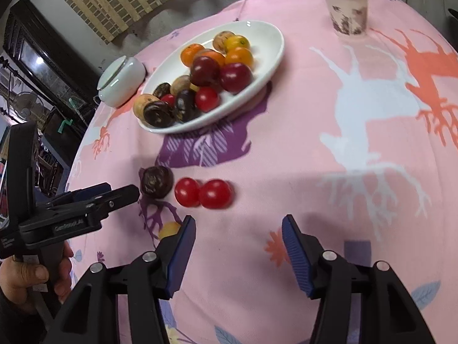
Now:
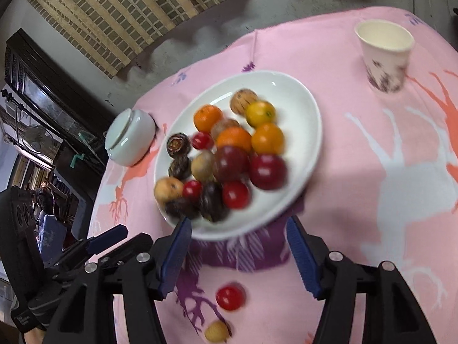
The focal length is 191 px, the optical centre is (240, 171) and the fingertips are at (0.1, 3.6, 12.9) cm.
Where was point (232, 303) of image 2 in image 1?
[190, 195]
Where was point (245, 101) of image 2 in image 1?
[225, 38]
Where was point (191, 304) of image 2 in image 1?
[152, 210]
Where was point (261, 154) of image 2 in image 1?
[230, 64]
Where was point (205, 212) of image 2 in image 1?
[178, 111]
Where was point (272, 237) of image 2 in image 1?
[236, 133]
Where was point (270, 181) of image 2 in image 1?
[235, 82]
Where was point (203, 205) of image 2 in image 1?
[176, 107]
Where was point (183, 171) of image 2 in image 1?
[165, 93]
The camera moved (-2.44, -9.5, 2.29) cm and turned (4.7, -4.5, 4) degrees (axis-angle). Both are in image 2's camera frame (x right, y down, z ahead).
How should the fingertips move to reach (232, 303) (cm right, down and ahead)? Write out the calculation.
Same point in image 1: (190, 195)
Lens distortion: too large to triangulate
Depth by eye ≈ 15.9 cm
Right of the camera ≈ -0.8 cm
Down from the camera ≈ 13.3 cm
Offset = (right, down, depth) − fingertips = (-0.8, 13.3, 15.9) − (0.1, 3.6, 12.9) = (-0.9, 9.7, 3.0) cm
Would closing now pinch that exact spot? no
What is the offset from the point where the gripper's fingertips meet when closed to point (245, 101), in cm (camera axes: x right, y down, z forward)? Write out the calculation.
Same point in image 1: (225, 38)
Lens distortion: too large to triangulate
Depth by eye ≈ 24.7 cm
Right of the camera ≈ 0.7 cm
Down from the camera ≈ -9.4 cm
Offset = (right, down, depth) − fingertips = (0.7, -9.4, 24.7) − (0.1, 3.6, 12.9) = (0.6, -13.0, 11.8) cm
Would closing now pinch that exact spot? no
